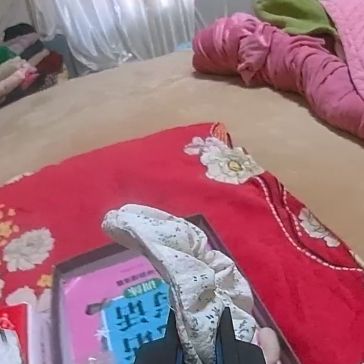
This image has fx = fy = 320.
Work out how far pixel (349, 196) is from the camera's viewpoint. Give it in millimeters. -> ~471 mm.
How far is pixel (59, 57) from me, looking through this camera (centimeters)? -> ~237.3 cm.
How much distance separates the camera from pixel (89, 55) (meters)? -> ~2.573 m.
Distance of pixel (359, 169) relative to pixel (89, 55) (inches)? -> ~100.7 in.
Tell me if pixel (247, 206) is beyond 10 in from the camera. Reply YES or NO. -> YES.
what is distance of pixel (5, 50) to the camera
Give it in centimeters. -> ~168.4 cm.
